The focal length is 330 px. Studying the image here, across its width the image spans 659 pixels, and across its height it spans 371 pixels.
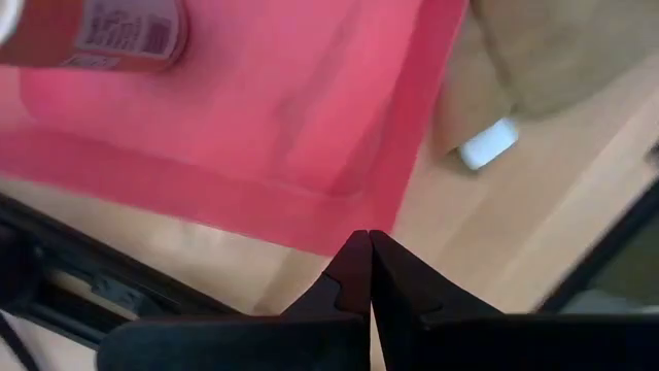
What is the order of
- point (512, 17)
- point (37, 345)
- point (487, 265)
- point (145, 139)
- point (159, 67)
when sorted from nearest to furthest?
point (512, 17) < point (159, 67) < point (145, 139) < point (487, 265) < point (37, 345)

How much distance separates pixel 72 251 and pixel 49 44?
16.7 cm

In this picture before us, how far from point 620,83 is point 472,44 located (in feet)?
0.353

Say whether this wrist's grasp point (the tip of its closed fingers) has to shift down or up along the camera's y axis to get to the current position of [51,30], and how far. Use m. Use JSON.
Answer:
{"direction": "up", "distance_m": 0.073}

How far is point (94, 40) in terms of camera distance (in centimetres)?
13.4

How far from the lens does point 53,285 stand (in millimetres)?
262

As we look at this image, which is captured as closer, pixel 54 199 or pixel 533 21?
pixel 533 21

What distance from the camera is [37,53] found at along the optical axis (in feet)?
0.379

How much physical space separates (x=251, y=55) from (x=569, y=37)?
17.8 cm

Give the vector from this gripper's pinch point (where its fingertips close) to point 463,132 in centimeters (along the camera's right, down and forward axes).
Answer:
(6.8, -5.3, 8.9)

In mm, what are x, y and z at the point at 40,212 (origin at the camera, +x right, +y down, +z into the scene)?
(-214, 18, 242)

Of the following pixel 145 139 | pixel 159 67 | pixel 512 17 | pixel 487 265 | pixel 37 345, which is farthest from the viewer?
pixel 37 345

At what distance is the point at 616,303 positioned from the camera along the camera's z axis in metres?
0.250

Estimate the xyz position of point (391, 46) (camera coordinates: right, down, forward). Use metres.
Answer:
(0.036, -0.085, 0.201)

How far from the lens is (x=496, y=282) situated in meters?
0.250

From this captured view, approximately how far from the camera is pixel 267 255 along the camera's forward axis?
248 mm

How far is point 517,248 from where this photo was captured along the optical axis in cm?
24.1

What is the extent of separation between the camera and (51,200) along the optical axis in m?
0.240

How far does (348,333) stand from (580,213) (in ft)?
0.856

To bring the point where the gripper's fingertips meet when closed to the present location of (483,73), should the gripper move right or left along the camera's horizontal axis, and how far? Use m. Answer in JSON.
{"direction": "right", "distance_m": 0.074}

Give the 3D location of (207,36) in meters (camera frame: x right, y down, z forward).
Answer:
(-0.076, -0.093, 0.202)

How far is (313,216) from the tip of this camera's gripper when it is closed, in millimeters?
125

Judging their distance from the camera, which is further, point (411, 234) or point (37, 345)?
point (37, 345)

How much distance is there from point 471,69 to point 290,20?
0.108 meters

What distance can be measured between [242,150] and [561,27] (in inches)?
7.73

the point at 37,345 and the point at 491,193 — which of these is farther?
the point at 37,345

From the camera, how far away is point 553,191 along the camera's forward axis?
22.6 centimetres
